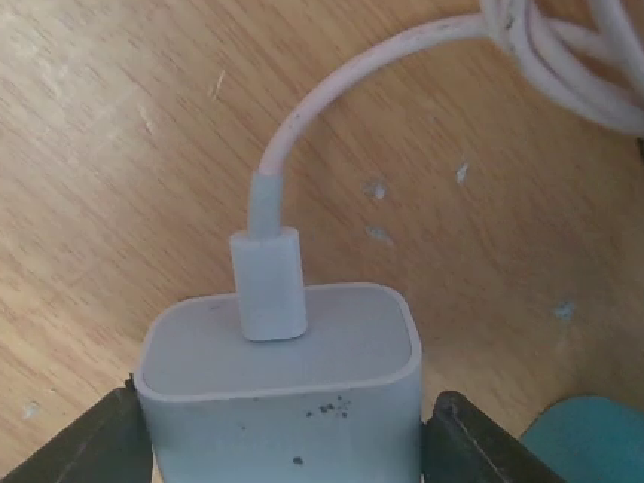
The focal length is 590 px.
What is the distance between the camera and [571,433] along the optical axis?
11.2 centimetres

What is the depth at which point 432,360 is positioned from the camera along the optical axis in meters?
0.112

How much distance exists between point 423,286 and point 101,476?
0.060 m

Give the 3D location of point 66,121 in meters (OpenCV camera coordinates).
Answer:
(-0.040, -0.019, 0.088)

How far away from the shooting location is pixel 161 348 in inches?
3.58

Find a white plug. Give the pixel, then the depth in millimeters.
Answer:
(281, 434), 83 millimeters

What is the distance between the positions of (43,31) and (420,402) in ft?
0.254

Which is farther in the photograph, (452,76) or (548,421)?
(548,421)

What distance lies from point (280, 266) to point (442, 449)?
0.036 m

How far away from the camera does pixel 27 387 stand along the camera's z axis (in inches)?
4.31

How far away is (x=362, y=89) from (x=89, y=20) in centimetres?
4.2

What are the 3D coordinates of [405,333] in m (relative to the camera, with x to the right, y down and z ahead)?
(0.013, 0.014, 0.091)

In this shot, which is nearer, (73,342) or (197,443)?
(197,443)

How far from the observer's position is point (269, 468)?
8.5 centimetres

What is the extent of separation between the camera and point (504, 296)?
10.7 cm

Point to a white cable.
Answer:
[372, 60]

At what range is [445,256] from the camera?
0.336ft

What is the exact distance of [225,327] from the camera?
0.310ft
